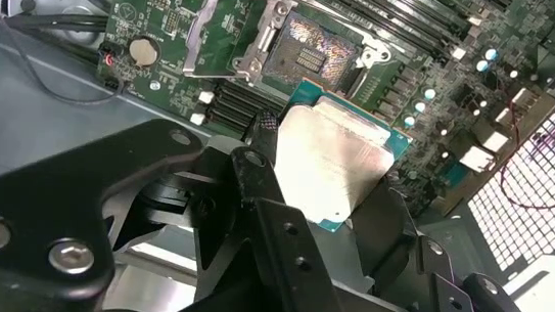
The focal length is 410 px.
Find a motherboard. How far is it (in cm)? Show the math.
Position in the image: (424, 33)
Opposite edges: (103, 78), (551, 78)
Apparent size = 551 - 103 = 448 px
Actual size: about 33.6 cm
Distance = focal length * actual size / apparent size = 410 * 33.6 / 448 = 30.8 cm
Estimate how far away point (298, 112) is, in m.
0.136
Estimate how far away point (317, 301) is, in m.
0.071
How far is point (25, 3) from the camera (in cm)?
29.3
